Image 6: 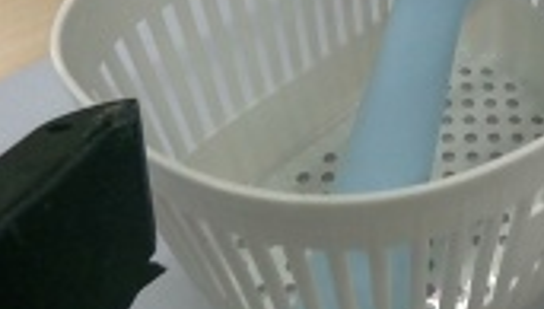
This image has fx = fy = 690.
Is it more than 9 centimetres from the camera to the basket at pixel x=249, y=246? yes
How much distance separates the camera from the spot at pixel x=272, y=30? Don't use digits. twenty-two centimetres
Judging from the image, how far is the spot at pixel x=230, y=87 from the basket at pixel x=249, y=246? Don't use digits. nine centimetres
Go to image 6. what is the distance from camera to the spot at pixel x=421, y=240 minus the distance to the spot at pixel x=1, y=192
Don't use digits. six centimetres
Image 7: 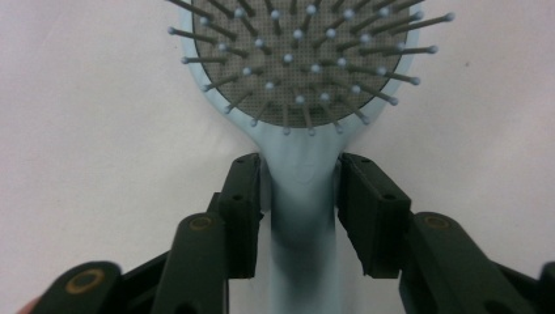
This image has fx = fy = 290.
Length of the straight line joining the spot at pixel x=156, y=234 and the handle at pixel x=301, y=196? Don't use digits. seven centimetres
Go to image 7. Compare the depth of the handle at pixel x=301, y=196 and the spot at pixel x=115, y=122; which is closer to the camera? the handle at pixel x=301, y=196
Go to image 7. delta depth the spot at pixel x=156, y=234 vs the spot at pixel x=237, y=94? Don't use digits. three centimetres
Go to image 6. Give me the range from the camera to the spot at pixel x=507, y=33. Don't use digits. twenty-five centimetres
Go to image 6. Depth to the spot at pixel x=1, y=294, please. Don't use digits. seven centimetres
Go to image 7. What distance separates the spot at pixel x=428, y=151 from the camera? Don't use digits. eleven centimetres
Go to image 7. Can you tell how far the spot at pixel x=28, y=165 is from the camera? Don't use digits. eleven centimetres
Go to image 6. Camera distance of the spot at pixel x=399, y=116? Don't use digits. eighteen centimetres
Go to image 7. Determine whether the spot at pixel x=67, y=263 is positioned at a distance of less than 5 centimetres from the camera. no
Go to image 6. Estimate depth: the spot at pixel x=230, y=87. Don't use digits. twenty-three centimetres
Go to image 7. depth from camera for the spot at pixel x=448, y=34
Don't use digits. ten centimetres
